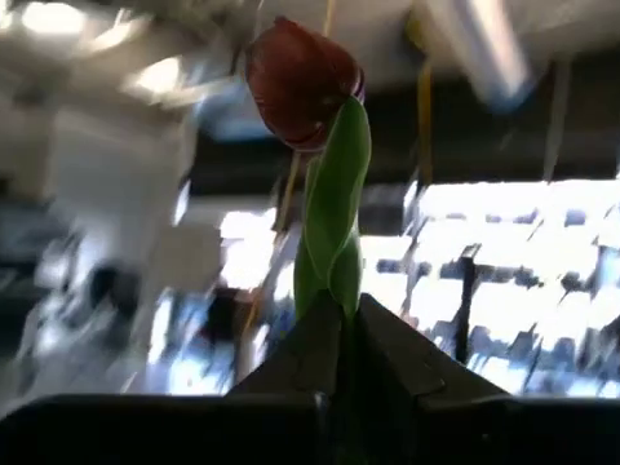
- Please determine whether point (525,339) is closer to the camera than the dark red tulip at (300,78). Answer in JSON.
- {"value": false}
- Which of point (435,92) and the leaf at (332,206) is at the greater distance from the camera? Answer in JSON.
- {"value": "point (435,92)"}
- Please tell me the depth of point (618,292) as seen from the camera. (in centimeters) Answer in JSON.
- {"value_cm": 249.7}
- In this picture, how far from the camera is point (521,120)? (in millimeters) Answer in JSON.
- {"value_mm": 2821}
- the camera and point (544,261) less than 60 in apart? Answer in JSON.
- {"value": false}
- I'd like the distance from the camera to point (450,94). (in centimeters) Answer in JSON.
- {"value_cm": 304.8}
